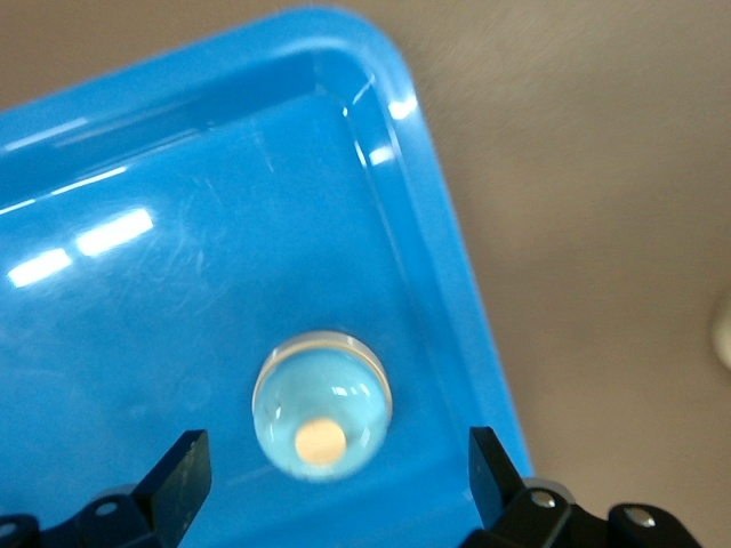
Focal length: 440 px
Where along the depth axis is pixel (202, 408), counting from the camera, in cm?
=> Around 21.9 cm.
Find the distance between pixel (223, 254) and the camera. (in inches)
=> Looks like 8.0 in.
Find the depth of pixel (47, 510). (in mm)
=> About 222 mm from the camera.
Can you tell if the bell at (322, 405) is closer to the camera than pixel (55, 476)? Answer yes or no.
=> yes
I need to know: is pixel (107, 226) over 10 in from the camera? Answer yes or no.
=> no
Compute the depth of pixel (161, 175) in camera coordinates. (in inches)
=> Maybe 7.7 in.
